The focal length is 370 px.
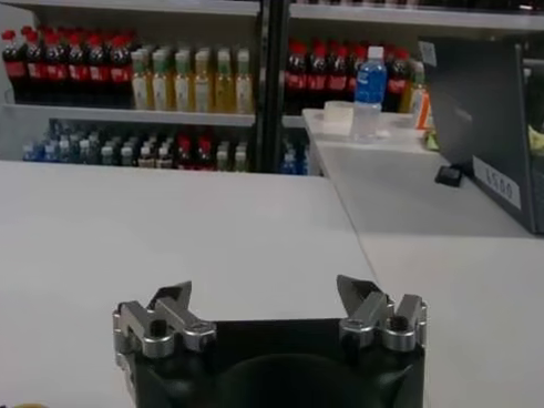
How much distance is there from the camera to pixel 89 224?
45.4cm

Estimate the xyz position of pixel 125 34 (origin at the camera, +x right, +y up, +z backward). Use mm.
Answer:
(-517, 595, -1273)

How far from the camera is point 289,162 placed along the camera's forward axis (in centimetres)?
137.1

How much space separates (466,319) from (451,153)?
1.529 ft

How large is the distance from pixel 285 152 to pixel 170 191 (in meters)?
0.884

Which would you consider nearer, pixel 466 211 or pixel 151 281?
pixel 151 281

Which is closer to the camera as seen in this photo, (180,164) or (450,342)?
(450,342)

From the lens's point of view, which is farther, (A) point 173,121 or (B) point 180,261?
(A) point 173,121

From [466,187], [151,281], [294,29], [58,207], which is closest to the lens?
[151,281]

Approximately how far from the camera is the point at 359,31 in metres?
1.413

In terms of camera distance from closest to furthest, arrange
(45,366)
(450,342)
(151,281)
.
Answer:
(45,366) → (450,342) → (151,281)

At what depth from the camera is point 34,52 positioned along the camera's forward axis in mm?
1186

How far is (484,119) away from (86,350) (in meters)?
0.577

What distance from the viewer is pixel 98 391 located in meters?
0.254

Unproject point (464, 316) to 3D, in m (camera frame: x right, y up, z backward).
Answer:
(0.183, -0.107, -0.353)

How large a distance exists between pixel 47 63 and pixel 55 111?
0.155 metres

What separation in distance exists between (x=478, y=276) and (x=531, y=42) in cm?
133.9

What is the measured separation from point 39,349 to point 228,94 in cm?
111.3

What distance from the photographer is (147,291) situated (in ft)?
1.155

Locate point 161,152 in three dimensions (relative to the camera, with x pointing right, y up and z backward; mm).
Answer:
(-409, 189, -1337)

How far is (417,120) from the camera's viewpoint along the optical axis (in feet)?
3.291

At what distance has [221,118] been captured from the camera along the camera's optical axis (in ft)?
4.183

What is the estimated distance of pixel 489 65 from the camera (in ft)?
1.594
